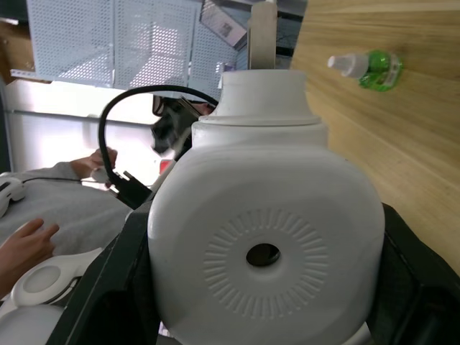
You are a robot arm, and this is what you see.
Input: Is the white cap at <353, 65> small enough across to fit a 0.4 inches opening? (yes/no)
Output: no
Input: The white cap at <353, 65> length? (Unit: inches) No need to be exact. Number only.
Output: 2
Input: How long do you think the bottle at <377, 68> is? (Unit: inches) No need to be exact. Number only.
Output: 3
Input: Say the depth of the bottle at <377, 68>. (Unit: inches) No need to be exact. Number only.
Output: 13
